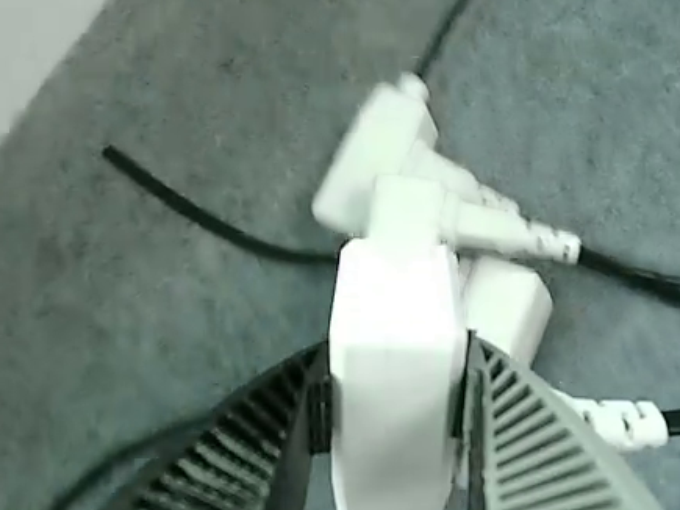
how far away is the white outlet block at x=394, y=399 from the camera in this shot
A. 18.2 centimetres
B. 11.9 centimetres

B.

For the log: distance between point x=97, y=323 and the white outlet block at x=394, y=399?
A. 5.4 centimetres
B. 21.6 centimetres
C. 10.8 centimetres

B.

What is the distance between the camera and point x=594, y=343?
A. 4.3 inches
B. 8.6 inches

B.

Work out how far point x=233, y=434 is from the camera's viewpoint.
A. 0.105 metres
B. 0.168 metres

A.

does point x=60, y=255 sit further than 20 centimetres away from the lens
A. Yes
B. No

A.

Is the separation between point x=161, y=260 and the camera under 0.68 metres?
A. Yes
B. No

A.

